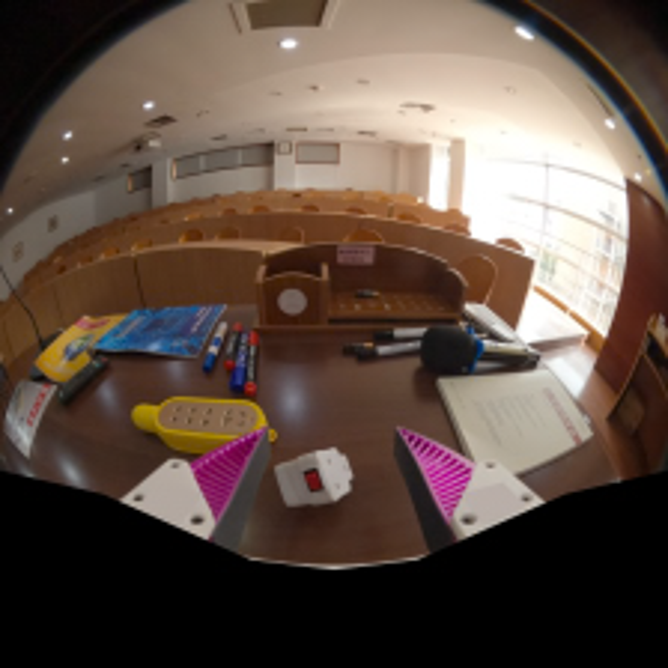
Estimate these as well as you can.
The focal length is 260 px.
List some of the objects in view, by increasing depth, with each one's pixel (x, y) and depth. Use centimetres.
1. white paper booklet: [523, 421]; 27.2 cm
2. blue marker: [240, 374]; 34.7 cm
3. black microphone: [451, 350]; 36.4 cm
4. blue marker: [213, 353]; 39.3 cm
5. red marker: [231, 347]; 40.5 cm
6. wooden desk organizer: [311, 284]; 44.0 cm
7. blue book: [180, 332]; 45.3 cm
8. wooden chair: [478, 269]; 169.4 cm
9. wooden chair: [293, 234]; 227.5 cm
10. wooden chair: [186, 237]; 274.0 cm

